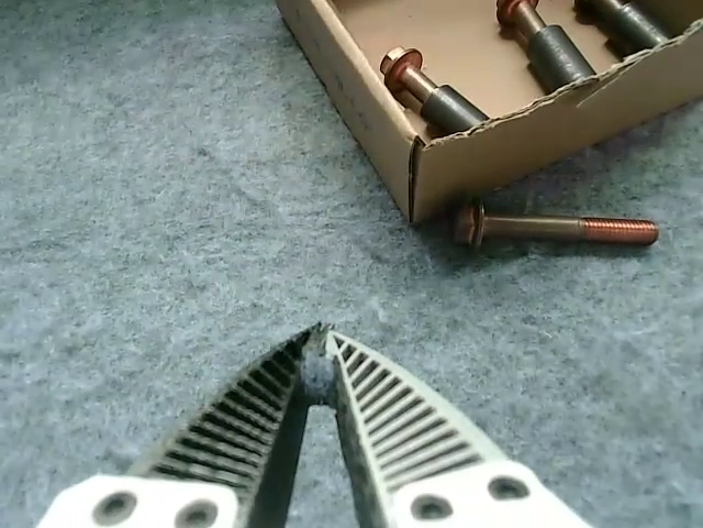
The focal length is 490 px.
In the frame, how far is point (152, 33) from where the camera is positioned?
27.0cm

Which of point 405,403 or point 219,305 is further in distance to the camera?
point 219,305

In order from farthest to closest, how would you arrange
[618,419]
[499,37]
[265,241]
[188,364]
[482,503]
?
[499,37], [265,241], [188,364], [618,419], [482,503]

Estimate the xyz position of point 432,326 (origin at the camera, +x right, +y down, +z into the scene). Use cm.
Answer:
(2.9, 2.3, 18.0)

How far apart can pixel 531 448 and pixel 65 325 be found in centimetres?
17.6

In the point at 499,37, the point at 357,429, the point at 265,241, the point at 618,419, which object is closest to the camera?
the point at 357,429

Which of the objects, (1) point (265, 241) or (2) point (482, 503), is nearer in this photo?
(2) point (482, 503)

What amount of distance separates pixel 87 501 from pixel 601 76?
176 millimetres

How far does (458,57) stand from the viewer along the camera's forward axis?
23.6 cm

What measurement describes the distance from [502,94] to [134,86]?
0.593 ft

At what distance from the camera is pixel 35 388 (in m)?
0.184

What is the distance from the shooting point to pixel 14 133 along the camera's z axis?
0.245 meters

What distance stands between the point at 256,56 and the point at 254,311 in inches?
5.52

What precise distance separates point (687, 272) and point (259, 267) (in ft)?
0.522

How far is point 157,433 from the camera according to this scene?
0.172 metres

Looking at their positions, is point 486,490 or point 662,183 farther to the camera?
point 662,183

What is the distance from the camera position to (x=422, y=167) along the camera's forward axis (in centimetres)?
16.3

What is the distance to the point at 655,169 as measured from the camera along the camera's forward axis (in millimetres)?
201

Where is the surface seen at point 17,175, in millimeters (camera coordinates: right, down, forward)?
(-157, -41, 233)

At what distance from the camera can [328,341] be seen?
11.9 centimetres

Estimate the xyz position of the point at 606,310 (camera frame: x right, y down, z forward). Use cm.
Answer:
(9.0, 1.7, 17.7)

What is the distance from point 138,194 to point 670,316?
21.7cm

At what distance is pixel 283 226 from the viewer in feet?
0.674
